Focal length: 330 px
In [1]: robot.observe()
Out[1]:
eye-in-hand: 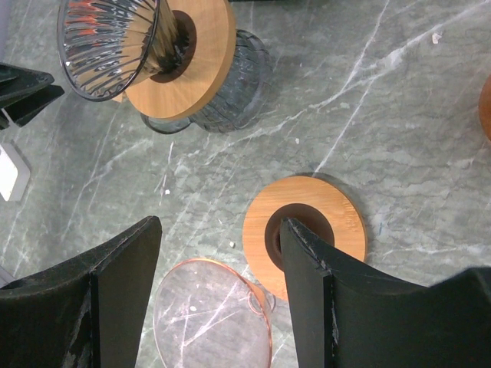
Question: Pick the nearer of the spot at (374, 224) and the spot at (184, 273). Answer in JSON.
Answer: {"value": "spot at (374, 224)"}

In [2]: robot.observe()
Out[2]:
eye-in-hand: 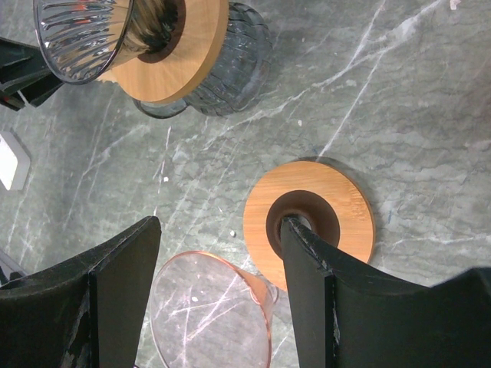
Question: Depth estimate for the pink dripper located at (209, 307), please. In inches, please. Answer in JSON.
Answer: {"value_in": 14.5}

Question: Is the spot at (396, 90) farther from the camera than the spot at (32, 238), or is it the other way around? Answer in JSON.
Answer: {"value": "spot at (32, 238)"}

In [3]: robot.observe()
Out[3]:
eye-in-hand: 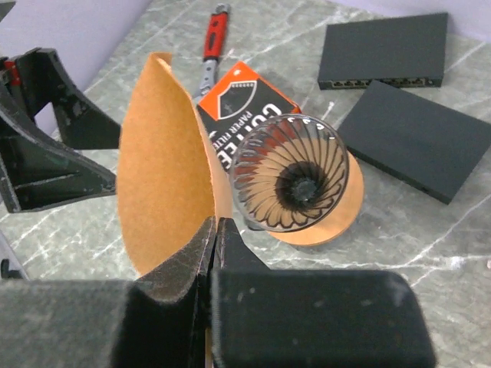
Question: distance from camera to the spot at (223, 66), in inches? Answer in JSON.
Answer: {"value_in": 23.4}

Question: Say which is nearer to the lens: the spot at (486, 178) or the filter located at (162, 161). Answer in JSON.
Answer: {"value": "filter located at (162, 161)"}

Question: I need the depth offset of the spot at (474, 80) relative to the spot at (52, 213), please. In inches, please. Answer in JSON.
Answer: {"value_in": -7.9}

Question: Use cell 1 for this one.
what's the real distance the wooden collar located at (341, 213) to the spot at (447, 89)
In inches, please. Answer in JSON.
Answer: {"value_in": 5.1}

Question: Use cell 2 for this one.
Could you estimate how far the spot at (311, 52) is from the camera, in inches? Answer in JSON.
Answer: {"value_in": 11.8}

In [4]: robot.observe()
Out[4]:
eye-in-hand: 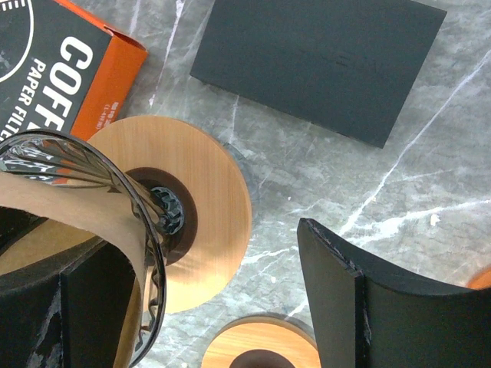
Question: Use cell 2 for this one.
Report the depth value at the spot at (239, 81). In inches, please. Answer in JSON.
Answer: {"value_in": 11.7}

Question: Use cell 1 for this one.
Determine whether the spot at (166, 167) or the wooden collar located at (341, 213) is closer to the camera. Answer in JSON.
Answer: {"value": "wooden collar located at (341, 213)"}

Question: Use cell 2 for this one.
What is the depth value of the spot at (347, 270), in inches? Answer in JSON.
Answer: {"value_in": 3.4}

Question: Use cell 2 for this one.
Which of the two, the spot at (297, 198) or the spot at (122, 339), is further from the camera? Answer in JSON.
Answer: {"value": "spot at (297, 198)"}

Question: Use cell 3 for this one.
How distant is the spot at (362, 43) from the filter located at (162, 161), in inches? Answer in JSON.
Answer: {"value_in": 16.7}

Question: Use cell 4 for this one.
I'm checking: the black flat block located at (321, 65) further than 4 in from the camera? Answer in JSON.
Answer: {"value": true}

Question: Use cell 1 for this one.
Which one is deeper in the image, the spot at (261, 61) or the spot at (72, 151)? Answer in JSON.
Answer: {"value": "spot at (72, 151)"}

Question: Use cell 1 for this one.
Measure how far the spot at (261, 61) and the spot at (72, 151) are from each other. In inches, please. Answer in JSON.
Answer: {"value_in": 14.1}

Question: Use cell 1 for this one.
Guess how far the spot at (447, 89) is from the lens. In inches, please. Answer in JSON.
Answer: {"value_in": 10.6}

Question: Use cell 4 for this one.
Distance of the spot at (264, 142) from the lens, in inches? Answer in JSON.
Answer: {"value_in": 11.2}

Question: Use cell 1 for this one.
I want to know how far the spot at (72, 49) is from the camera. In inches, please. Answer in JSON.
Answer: {"value_in": 9.8}

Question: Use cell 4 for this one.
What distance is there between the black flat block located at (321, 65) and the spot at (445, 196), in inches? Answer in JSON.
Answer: {"value_in": 5.6}

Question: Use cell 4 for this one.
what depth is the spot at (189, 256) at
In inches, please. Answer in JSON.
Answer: {"value_in": 7.7}

